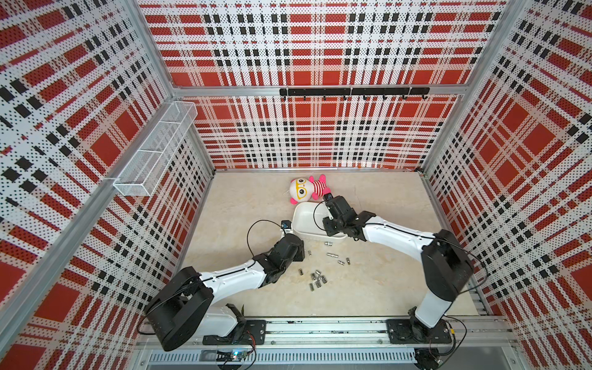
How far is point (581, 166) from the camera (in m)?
0.557
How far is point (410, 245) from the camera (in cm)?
51.4
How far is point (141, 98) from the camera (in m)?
0.767
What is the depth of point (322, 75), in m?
0.886
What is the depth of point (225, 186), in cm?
118.0
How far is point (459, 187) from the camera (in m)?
1.005
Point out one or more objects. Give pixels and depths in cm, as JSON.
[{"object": "black hook rail", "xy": [304, 92], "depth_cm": 89.6}, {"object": "green circuit board", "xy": [222, 355], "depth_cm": 73.4}]
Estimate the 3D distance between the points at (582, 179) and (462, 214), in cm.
44.8
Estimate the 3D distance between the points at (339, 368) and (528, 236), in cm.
70.8
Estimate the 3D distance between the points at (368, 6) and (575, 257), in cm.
91.2
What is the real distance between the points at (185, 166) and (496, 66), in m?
1.311
